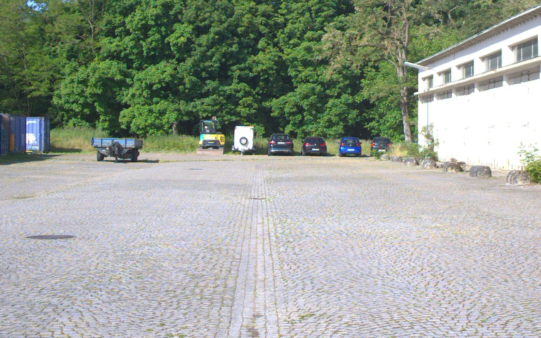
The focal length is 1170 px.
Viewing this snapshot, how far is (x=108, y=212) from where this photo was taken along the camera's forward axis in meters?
22.8

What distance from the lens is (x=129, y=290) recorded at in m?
11.2

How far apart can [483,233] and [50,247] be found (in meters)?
6.39

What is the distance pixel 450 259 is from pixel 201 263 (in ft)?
9.80

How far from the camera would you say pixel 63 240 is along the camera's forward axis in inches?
648

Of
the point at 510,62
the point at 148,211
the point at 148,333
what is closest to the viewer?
the point at 148,333

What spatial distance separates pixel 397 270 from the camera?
1309 centimetres

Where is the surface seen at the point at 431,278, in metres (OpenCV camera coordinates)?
(1.69, 1.14, 12.28)

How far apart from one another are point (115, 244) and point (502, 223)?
6.81 meters

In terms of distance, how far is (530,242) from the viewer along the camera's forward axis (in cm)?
1583

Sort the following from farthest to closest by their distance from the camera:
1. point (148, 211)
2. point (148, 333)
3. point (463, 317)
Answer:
point (148, 211) > point (463, 317) > point (148, 333)

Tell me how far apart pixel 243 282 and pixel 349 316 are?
7.96 feet

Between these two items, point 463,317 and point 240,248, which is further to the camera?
point 240,248

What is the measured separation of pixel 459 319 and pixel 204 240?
25.4 feet

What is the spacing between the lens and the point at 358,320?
972 cm

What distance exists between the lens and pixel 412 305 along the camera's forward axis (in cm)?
1037

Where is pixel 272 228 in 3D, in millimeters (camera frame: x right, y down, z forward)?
(39, 976, 19274)

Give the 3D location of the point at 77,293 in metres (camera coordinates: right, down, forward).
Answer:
(-1.83, 1.17, 11.07)

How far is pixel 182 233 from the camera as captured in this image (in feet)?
58.7

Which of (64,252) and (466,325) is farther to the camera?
(64,252)

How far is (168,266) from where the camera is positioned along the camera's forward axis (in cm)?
1332

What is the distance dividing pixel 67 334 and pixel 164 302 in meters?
2.00
